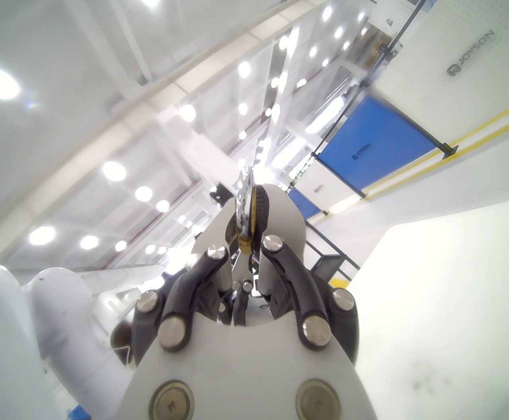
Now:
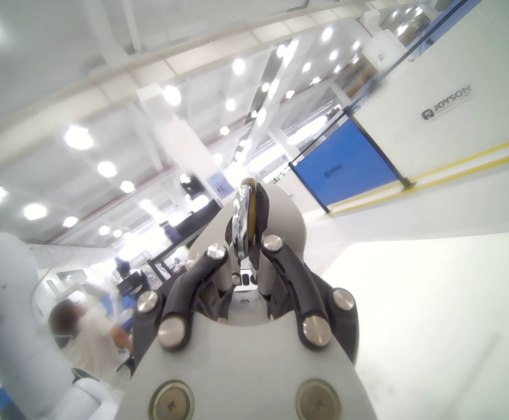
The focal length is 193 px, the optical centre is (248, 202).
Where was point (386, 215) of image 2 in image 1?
[430, 188]
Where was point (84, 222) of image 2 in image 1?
[132, 245]
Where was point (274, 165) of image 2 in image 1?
[298, 158]
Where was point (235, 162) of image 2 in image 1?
[257, 163]
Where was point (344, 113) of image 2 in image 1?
[361, 88]
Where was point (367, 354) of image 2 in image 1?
[419, 344]
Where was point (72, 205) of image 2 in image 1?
[119, 231]
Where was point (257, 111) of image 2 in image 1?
[270, 108]
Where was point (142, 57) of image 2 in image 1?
[154, 85]
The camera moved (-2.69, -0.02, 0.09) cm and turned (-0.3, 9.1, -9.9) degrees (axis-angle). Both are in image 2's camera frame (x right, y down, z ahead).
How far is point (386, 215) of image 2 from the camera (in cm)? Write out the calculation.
Match in image 1: (430, 188)
Lens distortion: too large to triangulate
Estimated depth ≈ 196.5 cm
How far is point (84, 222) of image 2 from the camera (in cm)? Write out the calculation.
Match in image 1: (132, 245)
Lens distortion: too large to triangulate
Estimated depth ≈ 414.5 cm
